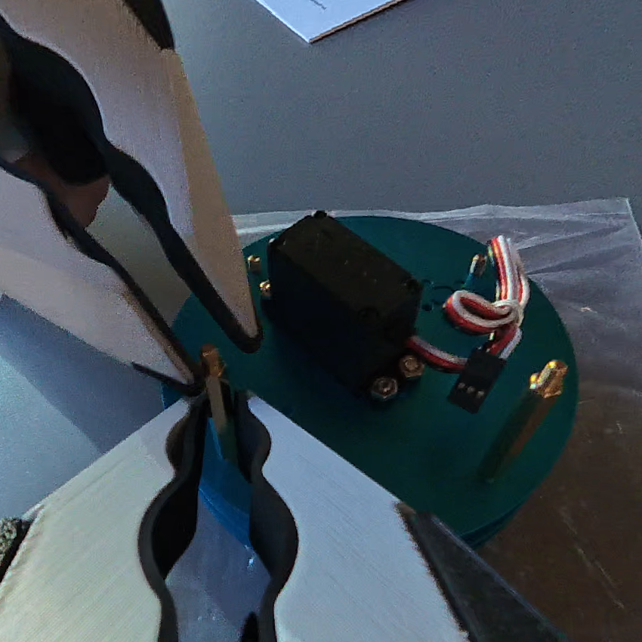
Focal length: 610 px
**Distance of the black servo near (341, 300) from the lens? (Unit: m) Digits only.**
0.159

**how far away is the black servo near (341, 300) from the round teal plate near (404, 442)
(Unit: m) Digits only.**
0.043

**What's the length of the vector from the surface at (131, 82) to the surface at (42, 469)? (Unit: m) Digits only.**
0.139

